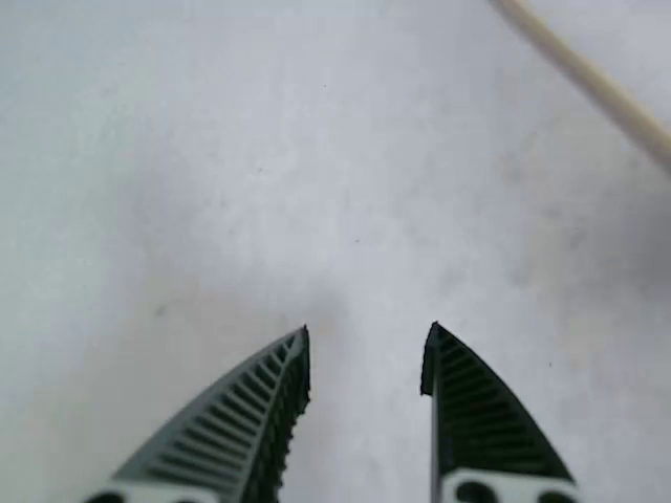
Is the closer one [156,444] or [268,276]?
[156,444]

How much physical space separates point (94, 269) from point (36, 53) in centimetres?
12.8

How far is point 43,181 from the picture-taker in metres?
0.220

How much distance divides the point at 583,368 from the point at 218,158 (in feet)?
0.536

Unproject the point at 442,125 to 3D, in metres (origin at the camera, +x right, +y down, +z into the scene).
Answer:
(0.043, -0.051, 0.193)

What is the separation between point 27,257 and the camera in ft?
0.690

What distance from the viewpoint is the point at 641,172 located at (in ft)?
0.570

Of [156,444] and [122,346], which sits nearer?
[156,444]

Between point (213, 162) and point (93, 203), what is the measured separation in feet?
0.188

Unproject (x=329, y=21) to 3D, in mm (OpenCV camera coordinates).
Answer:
(-3, -105, 216)

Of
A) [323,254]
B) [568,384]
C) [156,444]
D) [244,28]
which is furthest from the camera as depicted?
[244,28]

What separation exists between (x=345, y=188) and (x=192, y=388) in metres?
0.098

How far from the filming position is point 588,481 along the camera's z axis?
0.493ft

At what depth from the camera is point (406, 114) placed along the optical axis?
19.7 cm

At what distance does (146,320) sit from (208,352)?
0.031 meters

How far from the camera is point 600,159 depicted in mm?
178

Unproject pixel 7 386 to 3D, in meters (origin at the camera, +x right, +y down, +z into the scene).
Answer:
(-0.135, 0.056, 0.195)

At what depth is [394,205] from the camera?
0.614ft

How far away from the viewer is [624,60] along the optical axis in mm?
187

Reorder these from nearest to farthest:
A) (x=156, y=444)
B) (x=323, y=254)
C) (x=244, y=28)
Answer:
(x=156, y=444) → (x=323, y=254) → (x=244, y=28)

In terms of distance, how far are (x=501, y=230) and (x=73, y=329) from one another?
176 mm

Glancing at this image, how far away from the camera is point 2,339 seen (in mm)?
201

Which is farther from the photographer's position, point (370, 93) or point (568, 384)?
point (370, 93)
